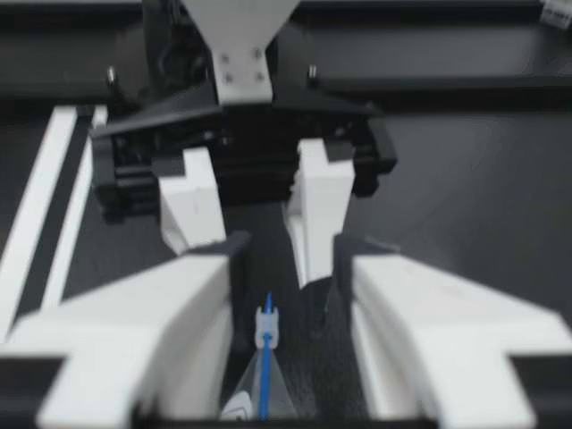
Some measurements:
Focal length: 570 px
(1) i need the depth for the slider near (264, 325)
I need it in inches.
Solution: 10.1
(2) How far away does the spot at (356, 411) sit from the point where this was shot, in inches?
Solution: 13.5
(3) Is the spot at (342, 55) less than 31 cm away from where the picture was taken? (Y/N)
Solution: N
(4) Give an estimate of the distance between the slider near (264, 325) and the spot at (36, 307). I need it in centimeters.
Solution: 20.1
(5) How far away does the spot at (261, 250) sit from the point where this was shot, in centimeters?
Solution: 41.8
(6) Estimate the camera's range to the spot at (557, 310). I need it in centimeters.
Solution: 39.3
